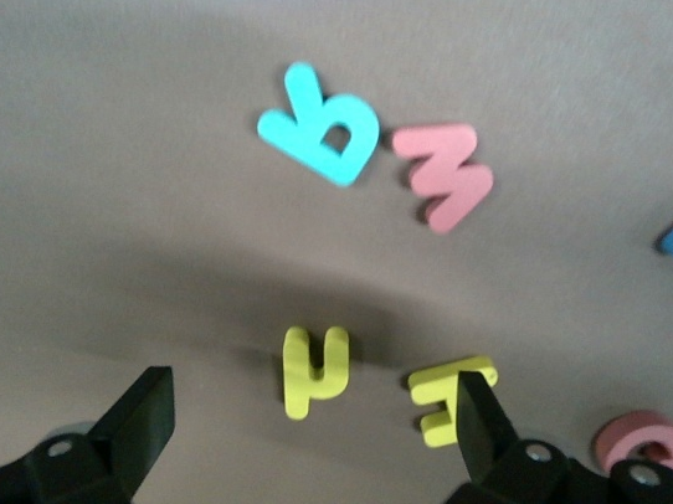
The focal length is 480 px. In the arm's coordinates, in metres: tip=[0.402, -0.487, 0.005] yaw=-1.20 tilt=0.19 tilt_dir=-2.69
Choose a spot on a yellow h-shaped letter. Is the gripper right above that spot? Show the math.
Yellow h-shaped letter: pixel (297, 374)
Where the gripper would land: (317, 380)
Gap right in the picture ≈ -0.008 m
Gap up in the picture ≈ 0.002 m
Picture right, in the arm's axes = (cos(yaw), sin(yaw)) = (cos(-1.20), sin(-1.20)) = (0.362, -0.932)
Picture up, in the arm's axes = (-sin(yaw), cos(yaw)) = (0.932, 0.362)
Move = gap right × picture right + gap up × picture up = -0.008 × (0.362, -0.932) + 0.002 × (0.932, 0.362) = (-0.001, 0.008) m
New position = tip + move = (0.402, -0.487) + (-0.001, 0.008) = (0.401, -0.479) m
Distance to move = √((-0.001)² + 0.008²) = 0.008 m
Lined up (within 0.02 m)? 0.008 < 0.02, so yes
